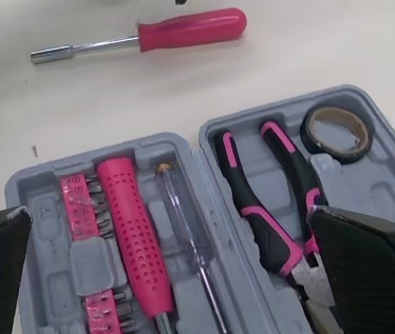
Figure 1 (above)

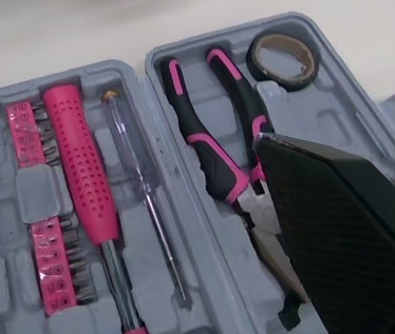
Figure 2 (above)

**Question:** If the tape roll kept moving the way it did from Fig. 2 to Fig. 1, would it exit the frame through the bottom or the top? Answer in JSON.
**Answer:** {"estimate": "the bottom"}

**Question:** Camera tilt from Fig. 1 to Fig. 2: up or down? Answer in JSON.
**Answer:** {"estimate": "down"}

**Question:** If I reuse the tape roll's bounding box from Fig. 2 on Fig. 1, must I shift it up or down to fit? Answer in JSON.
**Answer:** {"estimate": "down"}

